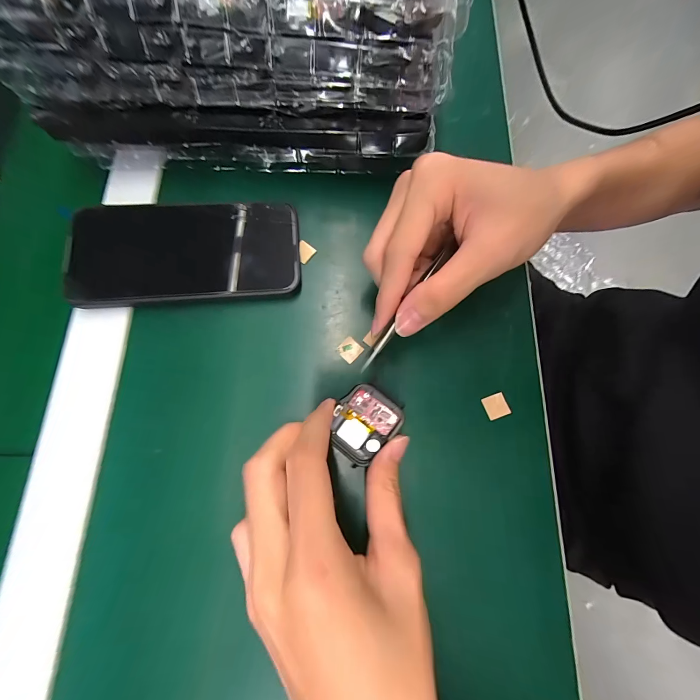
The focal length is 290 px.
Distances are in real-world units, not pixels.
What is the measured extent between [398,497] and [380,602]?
0.148 feet

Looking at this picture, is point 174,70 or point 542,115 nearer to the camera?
point 174,70

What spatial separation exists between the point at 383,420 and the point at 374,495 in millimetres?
42

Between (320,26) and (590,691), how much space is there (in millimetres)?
1652

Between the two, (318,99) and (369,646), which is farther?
(318,99)

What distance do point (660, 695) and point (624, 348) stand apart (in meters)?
1.298

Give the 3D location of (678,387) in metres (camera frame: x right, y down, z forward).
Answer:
(0.328, 0.037, 0.294)

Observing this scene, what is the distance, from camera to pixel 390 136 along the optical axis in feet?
0.696

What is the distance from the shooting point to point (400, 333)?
0.572 ft

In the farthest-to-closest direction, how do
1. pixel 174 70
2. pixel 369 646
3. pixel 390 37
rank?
pixel 174 70
pixel 390 37
pixel 369 646

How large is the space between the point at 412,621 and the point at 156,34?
349 millimetres

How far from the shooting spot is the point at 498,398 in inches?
8.16

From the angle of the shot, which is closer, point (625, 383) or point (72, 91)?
point (72, 91)

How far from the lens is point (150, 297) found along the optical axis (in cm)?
20.5

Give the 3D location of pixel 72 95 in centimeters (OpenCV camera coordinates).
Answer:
(-19.1, -17.5, 20.3)

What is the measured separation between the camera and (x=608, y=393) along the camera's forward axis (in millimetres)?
331

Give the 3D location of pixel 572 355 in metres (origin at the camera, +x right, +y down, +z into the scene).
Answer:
(0.277, 0.007, 0.367)

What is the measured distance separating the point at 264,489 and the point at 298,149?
23.0cm

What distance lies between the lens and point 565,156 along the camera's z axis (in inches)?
46.55

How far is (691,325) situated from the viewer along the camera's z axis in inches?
11.85

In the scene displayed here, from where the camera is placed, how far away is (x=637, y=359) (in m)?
0.326

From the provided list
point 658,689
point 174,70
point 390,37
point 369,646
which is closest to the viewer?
point 369,646

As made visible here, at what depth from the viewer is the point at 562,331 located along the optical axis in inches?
15.41
